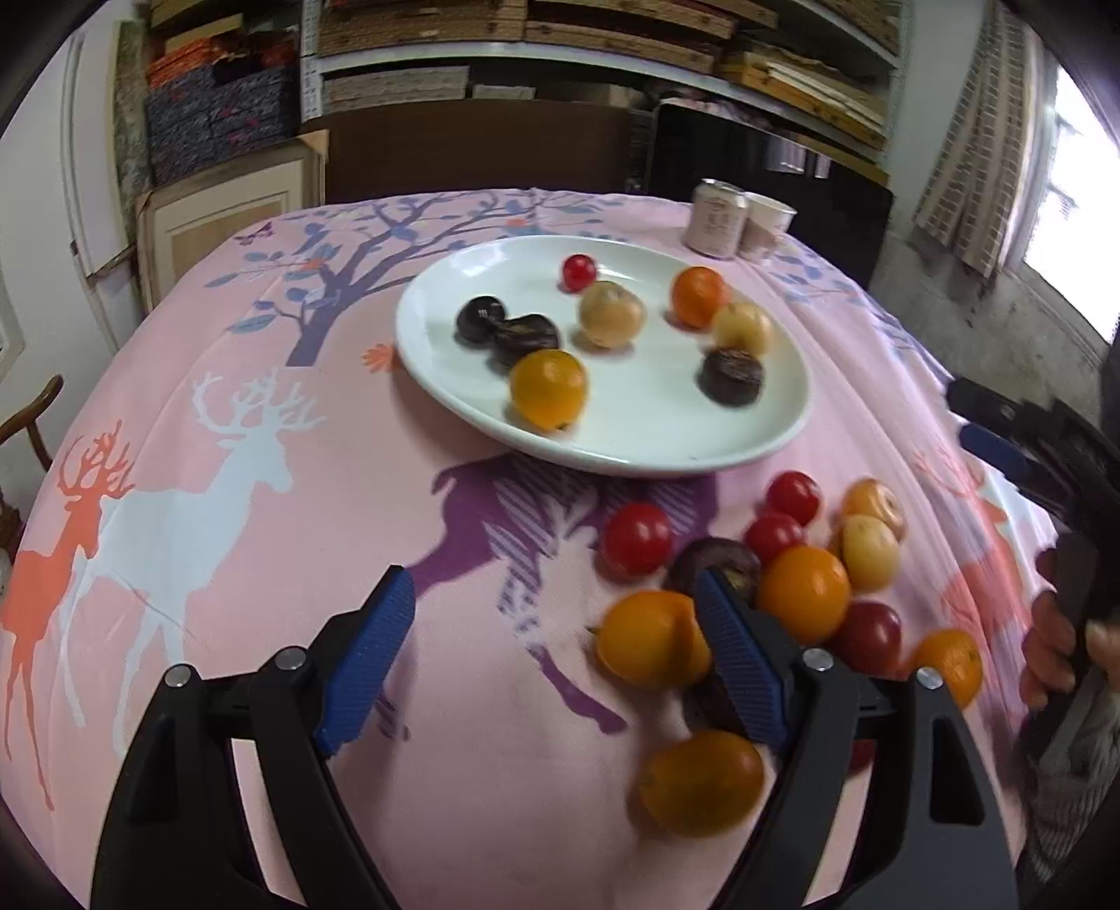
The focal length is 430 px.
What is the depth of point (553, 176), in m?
0.98
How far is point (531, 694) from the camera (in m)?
0.14
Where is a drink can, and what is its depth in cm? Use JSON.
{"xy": [717, 222], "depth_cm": 41.1}
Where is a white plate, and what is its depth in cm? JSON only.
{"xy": [647, 421], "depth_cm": 22.4}
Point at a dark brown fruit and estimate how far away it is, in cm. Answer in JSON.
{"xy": [729, 377], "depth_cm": 23.1}
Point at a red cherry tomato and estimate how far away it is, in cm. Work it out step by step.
Pixel: (639, 532)
Edges: (636, 502), (636, 577)
Apparent span = 577 − 502 = 75 px
True span ≈ 2.9 cm
Depth = focal length × true span / apparent span = 430 × 2.9 / 75 = 16.6 cm
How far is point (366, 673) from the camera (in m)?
0.08
